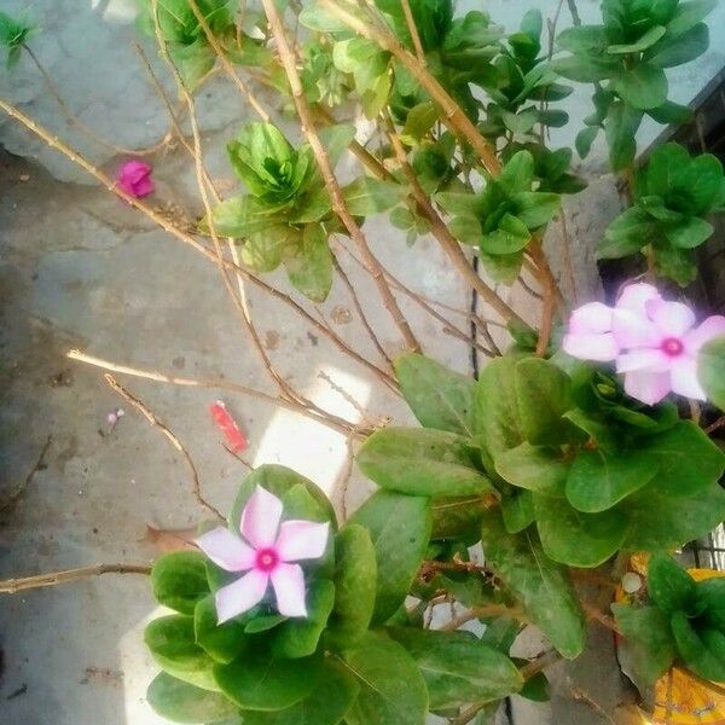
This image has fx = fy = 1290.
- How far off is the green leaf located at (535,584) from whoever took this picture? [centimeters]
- 48.0 centimeters
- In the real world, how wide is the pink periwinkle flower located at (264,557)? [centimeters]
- 3.8 centimeters
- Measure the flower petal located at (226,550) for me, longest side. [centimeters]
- 1.8 centimeters
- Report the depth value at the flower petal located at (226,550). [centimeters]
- 39.6 centimeters
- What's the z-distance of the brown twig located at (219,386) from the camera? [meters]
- 0.541 meters
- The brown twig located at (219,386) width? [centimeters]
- 0.4 centimeters
